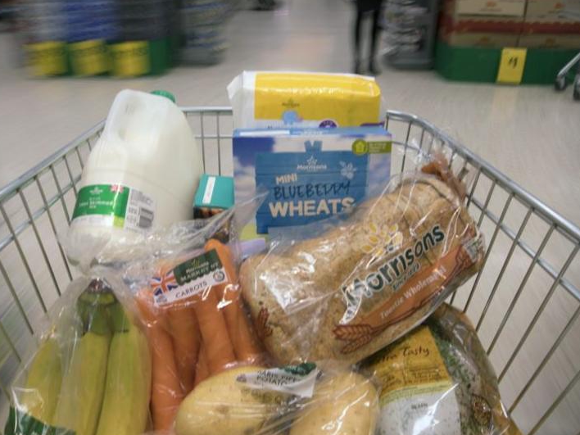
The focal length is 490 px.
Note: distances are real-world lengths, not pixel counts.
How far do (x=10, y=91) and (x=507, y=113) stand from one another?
3.10 metres

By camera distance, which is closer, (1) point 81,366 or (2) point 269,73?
(1) point 81,366

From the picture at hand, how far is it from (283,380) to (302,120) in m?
0.52

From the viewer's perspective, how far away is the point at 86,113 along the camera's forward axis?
268 cm

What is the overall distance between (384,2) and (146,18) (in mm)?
1777

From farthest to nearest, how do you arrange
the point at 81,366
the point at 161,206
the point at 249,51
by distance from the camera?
the point at 249,51, the point at 161,206, the point at 81,366

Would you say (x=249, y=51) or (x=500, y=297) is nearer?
(x=500, y=297)

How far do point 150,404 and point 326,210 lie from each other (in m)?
0.39

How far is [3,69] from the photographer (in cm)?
377

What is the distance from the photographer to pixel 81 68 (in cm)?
353

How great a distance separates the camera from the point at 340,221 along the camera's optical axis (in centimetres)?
75

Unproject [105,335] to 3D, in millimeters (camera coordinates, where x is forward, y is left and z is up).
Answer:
(601, 231, -148)

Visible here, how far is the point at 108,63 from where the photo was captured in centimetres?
359

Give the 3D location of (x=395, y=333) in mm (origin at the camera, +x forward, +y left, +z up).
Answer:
(645, -137, -152)

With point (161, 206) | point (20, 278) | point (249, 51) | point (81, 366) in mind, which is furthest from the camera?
point (249, 51)

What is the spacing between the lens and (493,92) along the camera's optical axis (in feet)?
11.0

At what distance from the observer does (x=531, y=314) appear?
3.88 ft

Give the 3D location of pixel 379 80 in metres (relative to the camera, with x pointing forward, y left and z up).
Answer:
(3.59, -0.64, 0.98)

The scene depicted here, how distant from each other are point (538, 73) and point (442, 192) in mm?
3388

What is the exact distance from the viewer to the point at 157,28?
12.0ft

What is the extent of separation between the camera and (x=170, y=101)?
3.20 ft

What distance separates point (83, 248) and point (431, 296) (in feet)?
1.60

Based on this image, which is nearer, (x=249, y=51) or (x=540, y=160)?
(x=540, y=160)
